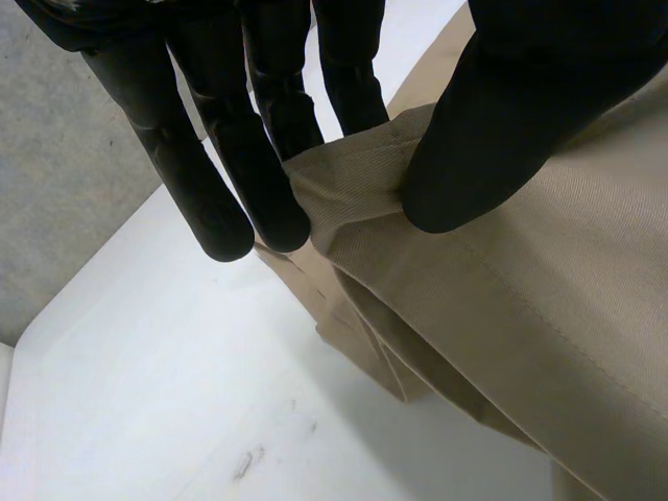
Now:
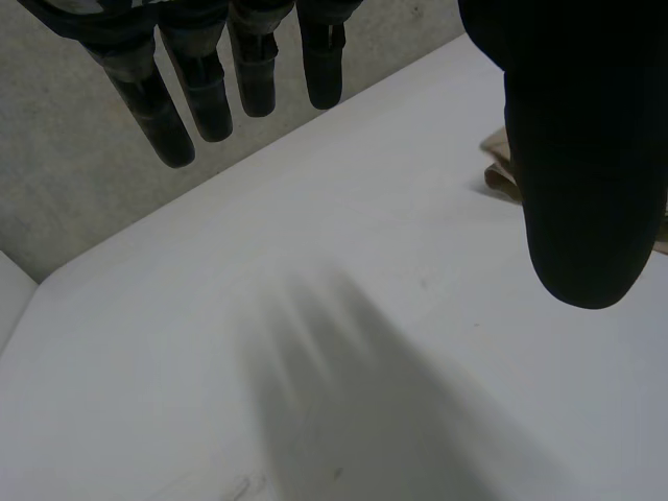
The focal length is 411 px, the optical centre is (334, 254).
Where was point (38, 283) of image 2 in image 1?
[12, 346]
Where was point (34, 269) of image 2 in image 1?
[3, 333]
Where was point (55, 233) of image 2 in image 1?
[12, 295]
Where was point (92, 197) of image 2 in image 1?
[37, 251]
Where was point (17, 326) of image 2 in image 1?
[7, 392]
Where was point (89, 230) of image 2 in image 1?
[45, 282]
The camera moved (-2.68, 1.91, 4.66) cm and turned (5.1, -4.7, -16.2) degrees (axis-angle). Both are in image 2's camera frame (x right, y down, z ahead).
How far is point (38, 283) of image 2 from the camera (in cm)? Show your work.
Same point in image 1: (12, 346)
Lens distortion: small
With the camera's turn undone = (12, 346) rotated by (-5.1, 4.7, 16.2) degrees = (42, 292)
Parallax in y = 292 - 283 = 9 px, too small to triangulate
Estimated depth ≈ 66.1 cm
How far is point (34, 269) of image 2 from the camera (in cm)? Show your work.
Same point in image 1: (3, 333)
Lens distortion: small
With the camera's turn undone = (3, 333) rotated by (-5.1, 4.7, 16.2) degrees = (39, 278)
Parallax in y = 278 - 269 = 9 px, too small to triangulate
Estimated depth ≈ 65.2 cm
